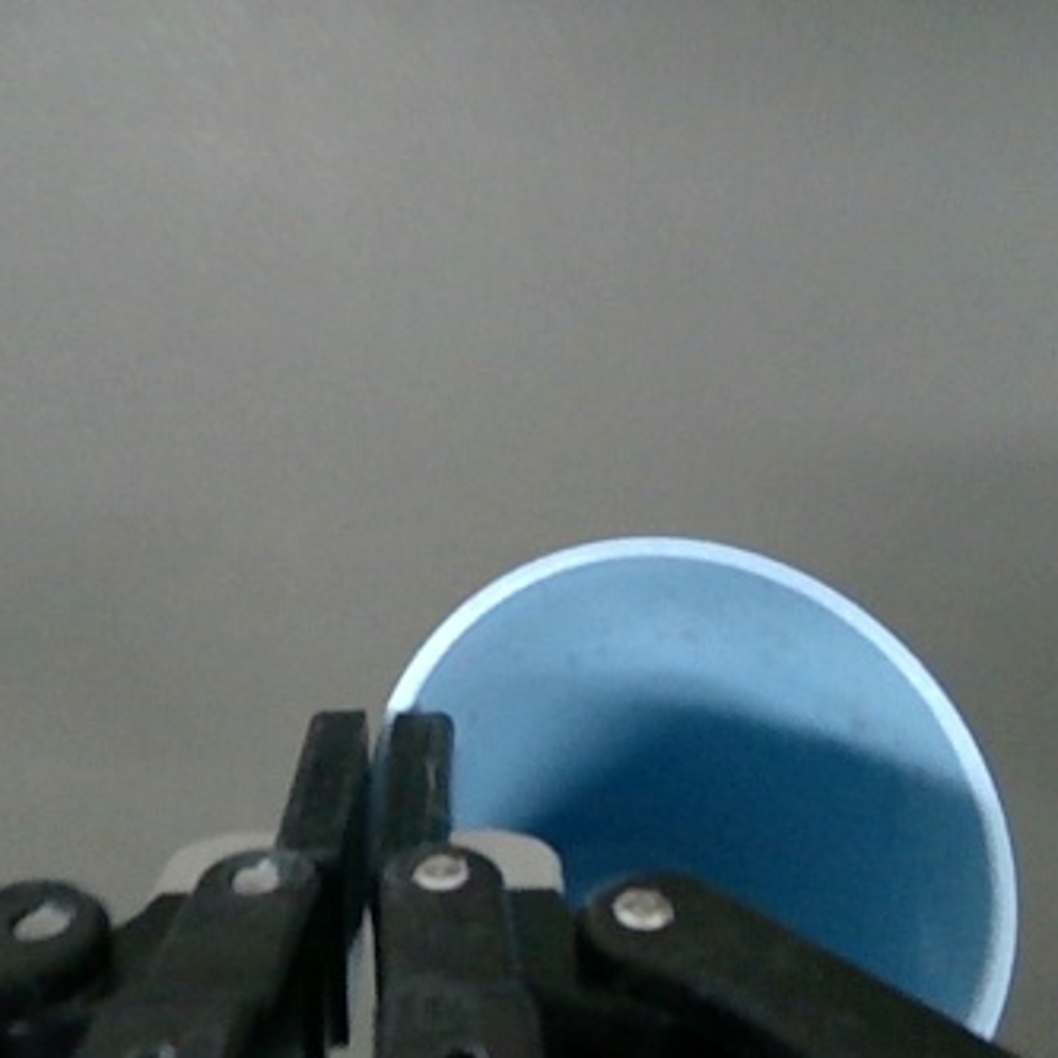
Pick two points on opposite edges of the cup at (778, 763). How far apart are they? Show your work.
Actual size ≈ 7.4 cm
Opposite edges: (426, 641), (1011, 844)
Size in pixels = √((1011 - 426)² + (844 - 641)²) = 619 px
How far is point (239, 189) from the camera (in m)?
0.536
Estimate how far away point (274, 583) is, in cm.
56.0
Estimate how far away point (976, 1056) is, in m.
0.091
